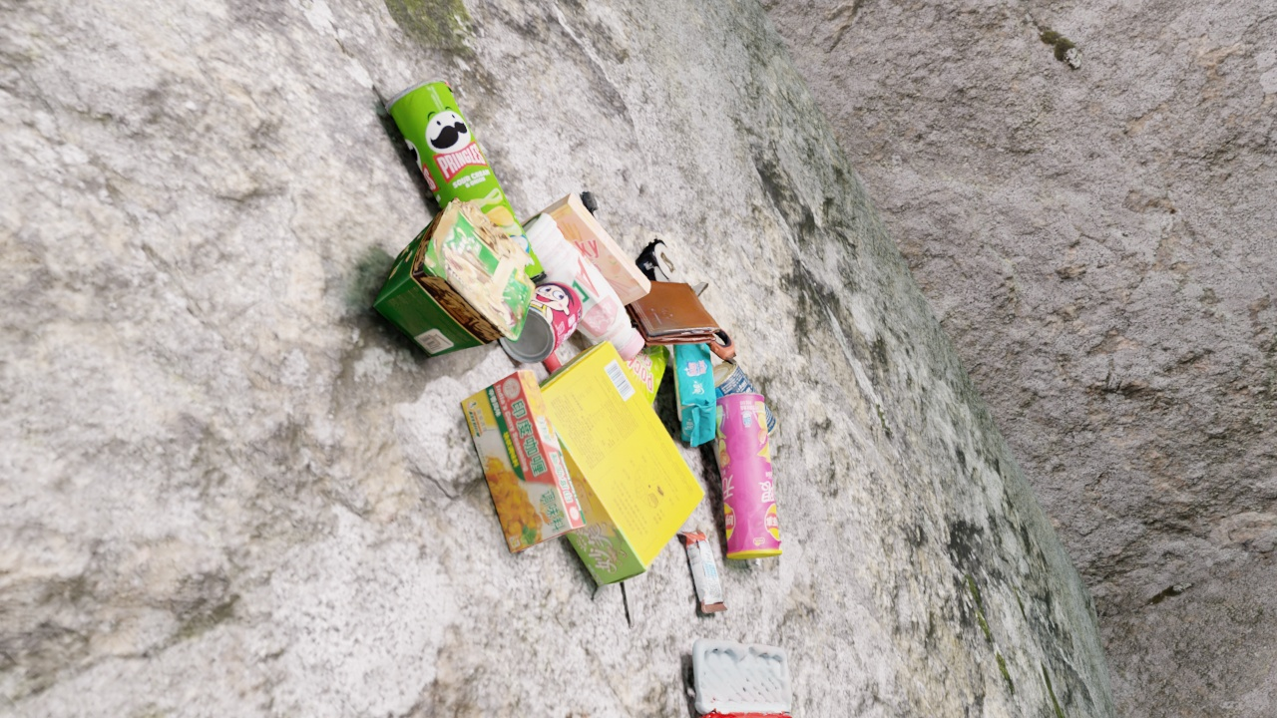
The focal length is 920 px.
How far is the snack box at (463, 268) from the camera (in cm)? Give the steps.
Edges: (516, 241), (419, 347)
Real size ≈ 13.4 cm
Size in pixels = √((516 - 419)² + (347 - 241)²) = 144 px
Depth = focal length × real size / size in pixels = 920 × 13.4 / 144 = 85.6 cm
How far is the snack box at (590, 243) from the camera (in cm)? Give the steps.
Edges: (557, 201), (640, 298)
Real size ≈ 15.6 cm
Size in pixels = √((640 - 557)² + (298 - 201)²) = 128 px
Depth = focal length × real size / size in pixels = 920 × 15.6 / 128 = 112.1 cm
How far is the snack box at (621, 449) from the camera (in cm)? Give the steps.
Edges: (552, 375), (654, 558)
Real size ≈ 22.1 cm
Size in pixels = √((654 - 552)² + (558 - 375)²) = 210 px
Depth = focal length × real size / size in pixels = 920 × 22.1 / 210 = 96.8 cm
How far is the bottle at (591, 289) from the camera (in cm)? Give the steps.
Edges: (537, 215), (628, 359)
Real size ≈ 20.1 cm
Size in pixels = √((628 - 537)² + (359 - 215)²) = 170 px
Depth = focal length × real size / size in pixels = 920 × 20.1 / 170 = 108.8 cm
